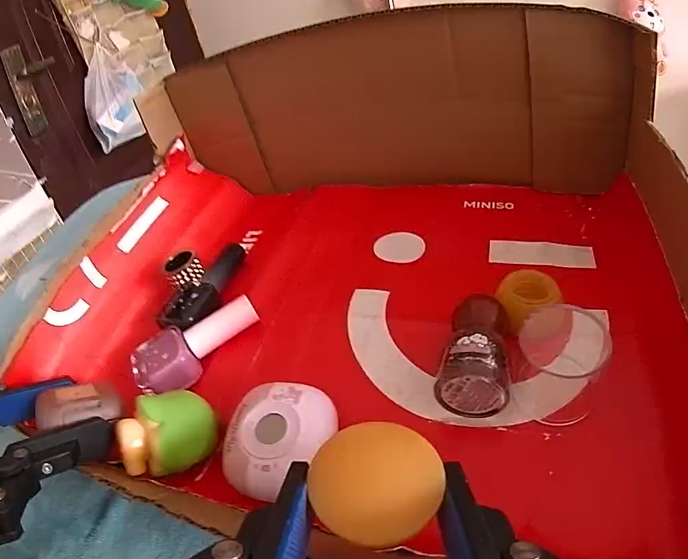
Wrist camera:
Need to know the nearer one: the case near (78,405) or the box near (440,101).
The case is the nearer one.
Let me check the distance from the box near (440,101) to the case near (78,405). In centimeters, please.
Estimated: 27.9 cm.
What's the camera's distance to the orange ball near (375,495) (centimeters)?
It's 9.1 cm away.
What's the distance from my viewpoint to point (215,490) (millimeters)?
Around 157 mm.
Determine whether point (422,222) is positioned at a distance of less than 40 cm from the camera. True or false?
True.
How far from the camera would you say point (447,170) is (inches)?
Somewhere near 11.6 in.
